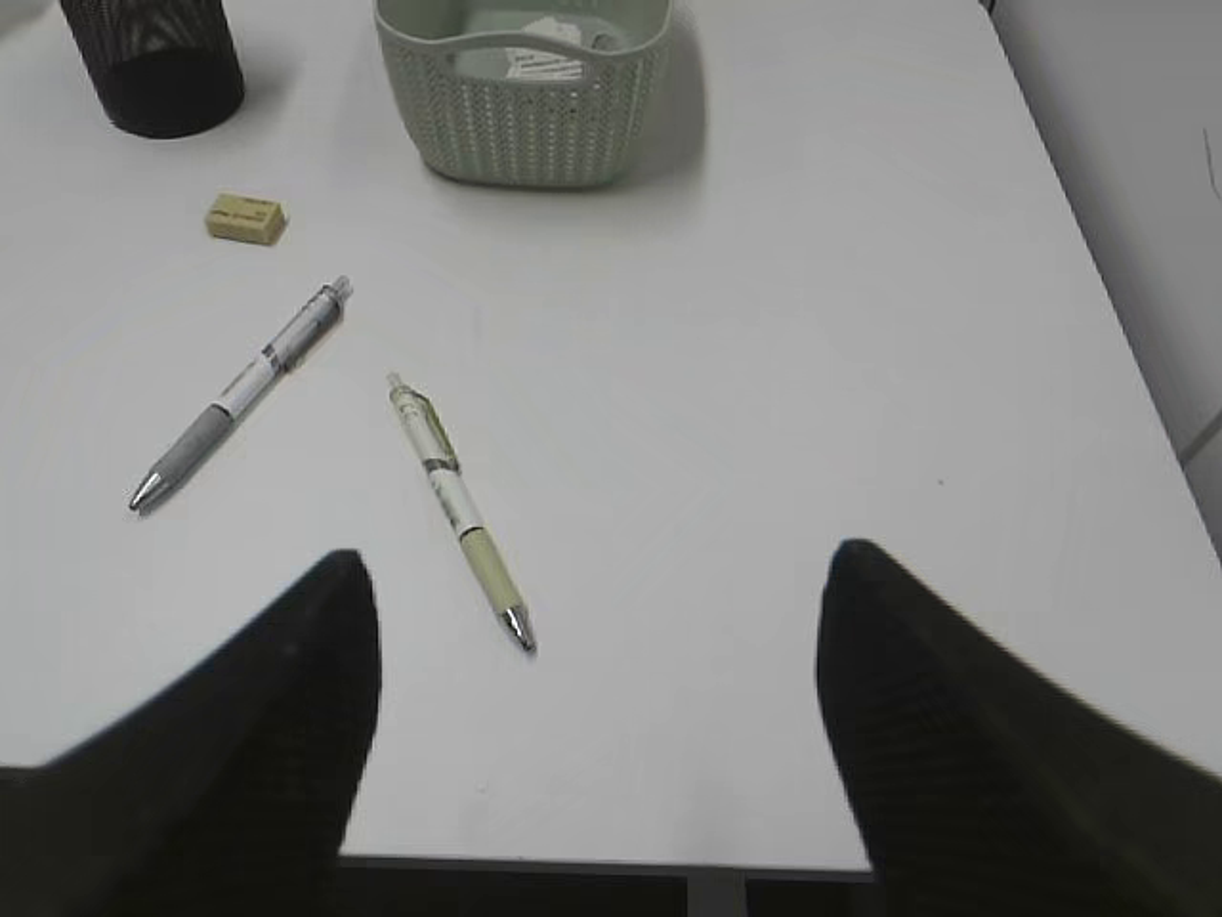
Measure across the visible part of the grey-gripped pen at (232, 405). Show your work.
True span ≈ 14.5 cm
Opposite edges: (133, 511), (348, 284)
Span in pixels = √((348 - 133)² + (511 - 284)²) = 313 px
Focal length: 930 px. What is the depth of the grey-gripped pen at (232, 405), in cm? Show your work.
Distance = focal length × true span / span in pixels = 930 × 14.5 / 313 = 43.1 cm
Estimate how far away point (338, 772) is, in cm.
10.3
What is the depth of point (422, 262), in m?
0.477
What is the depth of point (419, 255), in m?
0.479
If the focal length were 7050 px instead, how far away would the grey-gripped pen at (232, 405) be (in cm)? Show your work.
Distance = focal length × true span / span in pixels = 7050 × 14.5 / 313 = 326.6 cm
